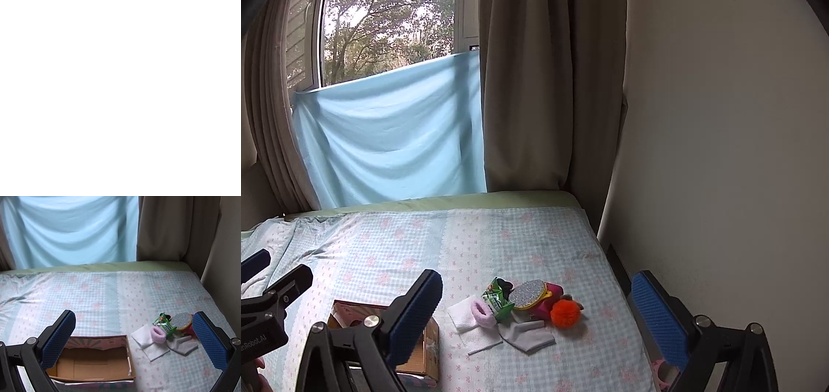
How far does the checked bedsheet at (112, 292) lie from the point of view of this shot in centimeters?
It's roughly 77.8 centimeters from the lens.
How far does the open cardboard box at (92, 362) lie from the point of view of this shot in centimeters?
It's roughly 50.9 centimeters from the lens.
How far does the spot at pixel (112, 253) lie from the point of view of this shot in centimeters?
It's roughly 117.5 centimeters from the lens.
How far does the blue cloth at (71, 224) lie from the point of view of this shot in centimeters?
It's roughly 95.7 centimeters from the lens.
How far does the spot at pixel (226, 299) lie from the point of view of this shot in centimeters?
It's roughly 74.7 centimeters from the lens.
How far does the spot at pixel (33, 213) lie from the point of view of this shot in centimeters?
It's roughly 84.6 centimeters from the lens.
